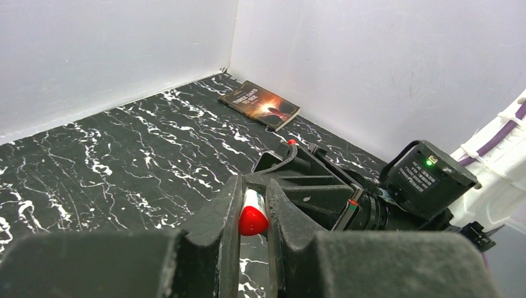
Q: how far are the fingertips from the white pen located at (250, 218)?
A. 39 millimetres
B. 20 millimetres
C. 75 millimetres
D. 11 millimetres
A. 39 millimetres
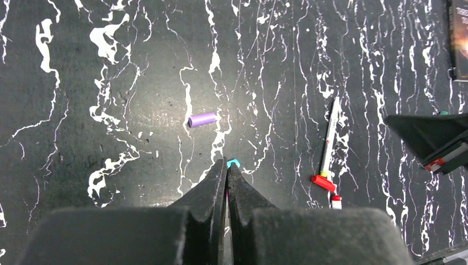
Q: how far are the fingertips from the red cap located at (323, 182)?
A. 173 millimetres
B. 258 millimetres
B. 258 millimetres
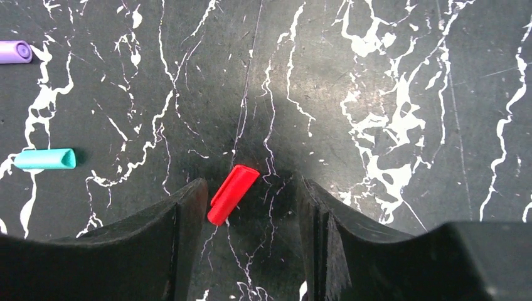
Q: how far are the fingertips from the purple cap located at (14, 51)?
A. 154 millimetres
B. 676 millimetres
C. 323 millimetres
A. 154 millimetres
